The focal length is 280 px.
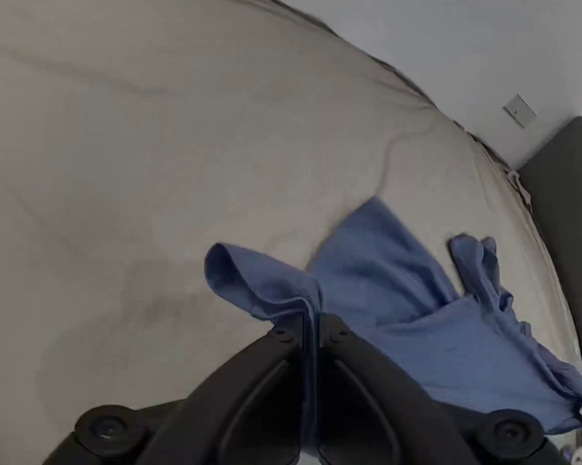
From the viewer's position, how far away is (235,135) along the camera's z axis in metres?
0.36

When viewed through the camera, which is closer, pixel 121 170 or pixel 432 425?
pixel 432 425

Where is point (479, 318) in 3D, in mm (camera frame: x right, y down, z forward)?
(297, 149, 375)

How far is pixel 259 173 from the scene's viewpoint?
1.117 ft

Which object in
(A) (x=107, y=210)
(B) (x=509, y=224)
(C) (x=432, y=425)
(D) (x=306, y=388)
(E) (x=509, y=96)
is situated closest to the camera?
(C) (x=432, y=425)

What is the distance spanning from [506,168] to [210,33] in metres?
1.38

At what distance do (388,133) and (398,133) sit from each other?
5.2 centimetres

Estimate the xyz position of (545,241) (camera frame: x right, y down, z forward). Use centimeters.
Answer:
(104.2, 7.5, 84.9)

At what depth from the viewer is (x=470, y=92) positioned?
3.052ft

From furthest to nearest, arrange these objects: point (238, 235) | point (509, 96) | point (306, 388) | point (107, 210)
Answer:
point (509, 96)
point (238, 235)
point (107, 210)
point (306, 388)

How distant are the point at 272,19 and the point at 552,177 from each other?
4.380 ft

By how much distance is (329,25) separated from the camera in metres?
0.88

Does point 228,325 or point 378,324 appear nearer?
point 228,325

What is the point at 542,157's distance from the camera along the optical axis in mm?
960

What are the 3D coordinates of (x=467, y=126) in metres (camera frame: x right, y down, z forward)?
(0.810, -0.470, 1.054)

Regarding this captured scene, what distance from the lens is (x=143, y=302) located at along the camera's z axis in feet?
0.69

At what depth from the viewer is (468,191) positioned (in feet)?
2.14

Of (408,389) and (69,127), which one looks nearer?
(408,389)

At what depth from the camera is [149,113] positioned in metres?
0.31

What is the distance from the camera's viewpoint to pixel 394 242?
1.198 feet

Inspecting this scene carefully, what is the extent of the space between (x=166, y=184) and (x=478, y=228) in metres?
0.63

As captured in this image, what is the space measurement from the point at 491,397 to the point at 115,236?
484 millimetres

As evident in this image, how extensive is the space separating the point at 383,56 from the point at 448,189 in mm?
692
